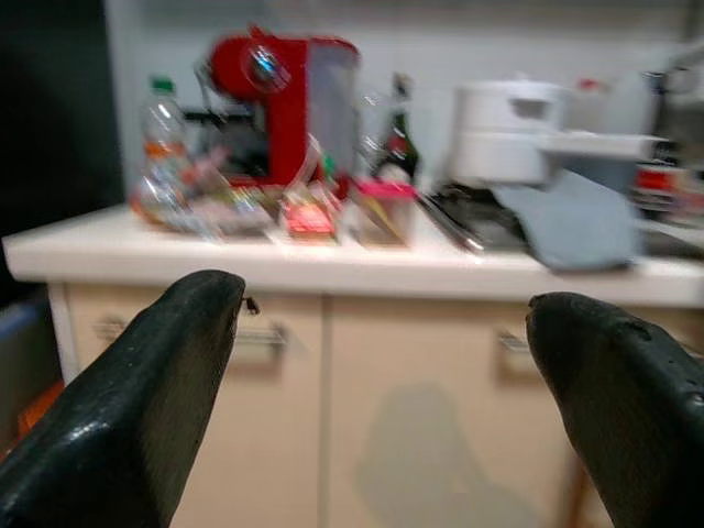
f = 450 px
What's the camera's distance to point (315,480)? A rough figure will do. Reply in plain English.

About 566 mm.

Less than 600 mm between the lens and point (563,37)?

no

What's the z-distance of point (343,143) from the camera? A rough figure will do. Reply in plain English.

About 801 mm.

how far apart point (382,121) and point (343,143)
A rough figure will do. Reply in plain English.

123 mm

So how far away from us is point (581,278) in this picture? A rough figure will do. Reply in plain English.

I'd say 460 mm.

Compare the depth of point (431,365) and point (376,103); which is closer to the camera? Reply in plain English.

Point (431,365) is closer.

What distance separates point (382,121) from the camera? A rough figure will do. Reply in plain English.

That's 876 mm.

